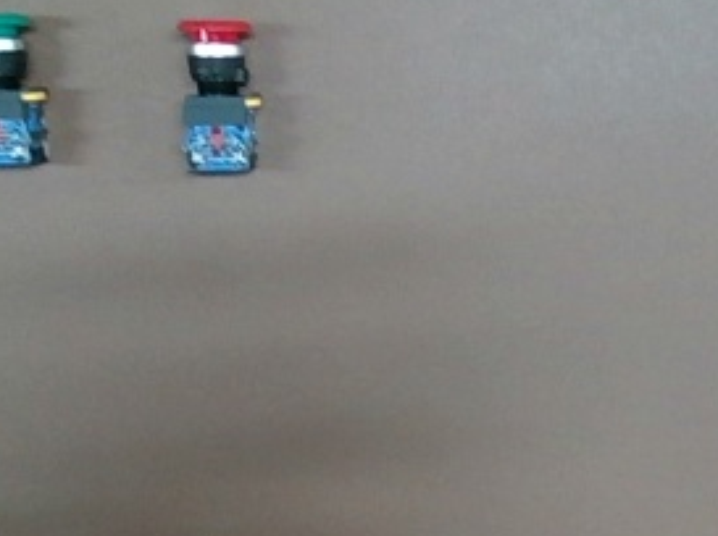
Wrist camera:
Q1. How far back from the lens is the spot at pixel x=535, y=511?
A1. about 24 inches

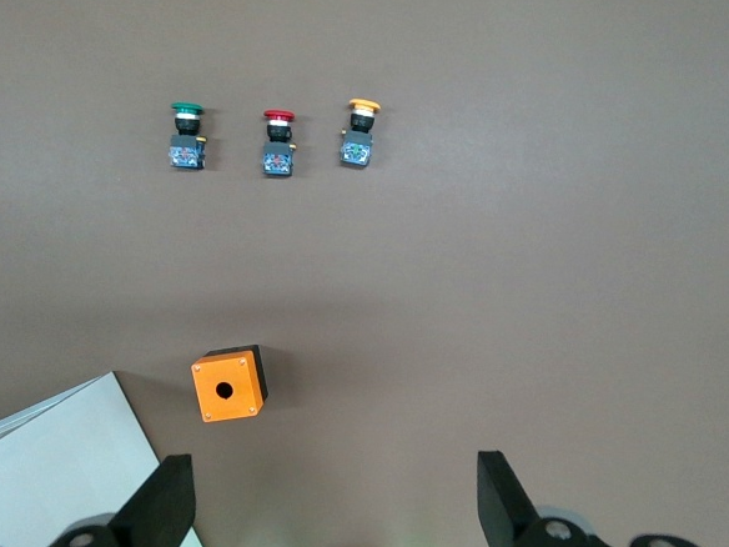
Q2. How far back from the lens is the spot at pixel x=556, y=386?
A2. about 26 inches

